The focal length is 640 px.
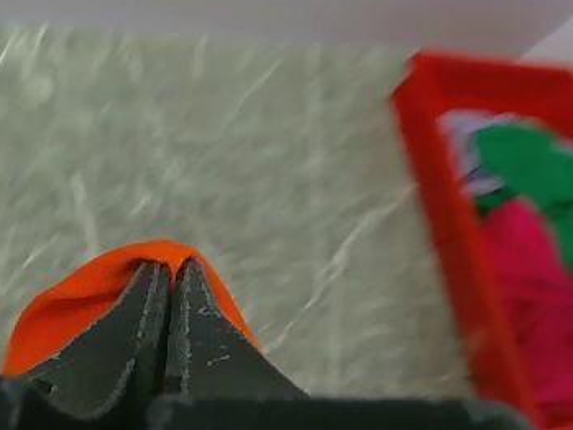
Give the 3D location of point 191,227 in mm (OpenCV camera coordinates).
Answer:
(-94, 12, 626)

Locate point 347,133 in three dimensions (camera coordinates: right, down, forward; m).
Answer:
(0.069, -0.096, 0.769)

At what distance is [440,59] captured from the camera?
780 millimetres

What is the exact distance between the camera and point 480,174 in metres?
0.74

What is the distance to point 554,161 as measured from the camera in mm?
763

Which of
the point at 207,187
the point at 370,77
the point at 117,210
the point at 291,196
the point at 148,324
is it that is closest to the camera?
the point at 148,324

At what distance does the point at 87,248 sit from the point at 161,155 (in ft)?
0.42

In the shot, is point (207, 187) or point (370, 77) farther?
point (370, 77)

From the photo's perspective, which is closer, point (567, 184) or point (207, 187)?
point (207, 187)

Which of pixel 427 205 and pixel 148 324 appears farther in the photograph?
pixel 427 205

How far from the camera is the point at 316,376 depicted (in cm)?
63.5

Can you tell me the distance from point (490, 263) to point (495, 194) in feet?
0.27

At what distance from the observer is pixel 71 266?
555 mm

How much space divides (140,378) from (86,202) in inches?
20.91

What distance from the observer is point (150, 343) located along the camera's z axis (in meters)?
0.09

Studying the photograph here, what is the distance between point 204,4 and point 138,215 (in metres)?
0.24

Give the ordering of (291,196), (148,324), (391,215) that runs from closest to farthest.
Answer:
1. (148,324)
2. (291,196)
3. (391,215)

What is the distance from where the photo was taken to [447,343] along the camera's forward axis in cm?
72.7

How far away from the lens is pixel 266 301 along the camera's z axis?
639 millimetres

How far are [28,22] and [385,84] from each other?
0.44 metres

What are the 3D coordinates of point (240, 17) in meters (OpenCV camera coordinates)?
(-0.052, -0.221, 0.710)

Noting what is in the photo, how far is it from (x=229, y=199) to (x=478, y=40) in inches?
18.04

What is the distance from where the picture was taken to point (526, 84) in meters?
0.88
